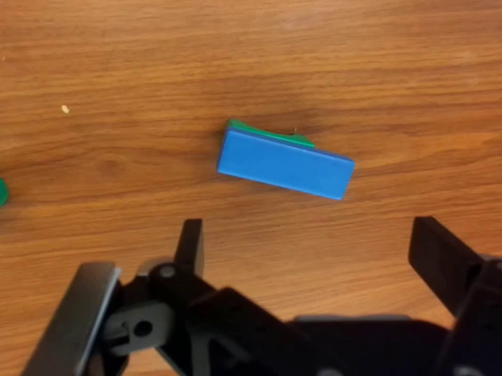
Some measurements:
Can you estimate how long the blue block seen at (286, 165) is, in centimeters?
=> Around 8.7 centimetres long.
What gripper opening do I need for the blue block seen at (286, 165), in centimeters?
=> Approximately 2.9 centimetres.
